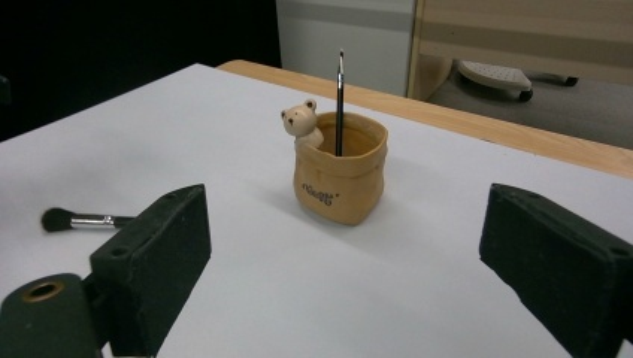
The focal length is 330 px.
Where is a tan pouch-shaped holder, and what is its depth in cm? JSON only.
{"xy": [341, 176], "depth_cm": 25.6}
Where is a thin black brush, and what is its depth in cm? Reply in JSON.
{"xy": [339, 102], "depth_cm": 29.2}
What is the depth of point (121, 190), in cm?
35.4
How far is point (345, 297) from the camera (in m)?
0.239
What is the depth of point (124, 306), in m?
0.062
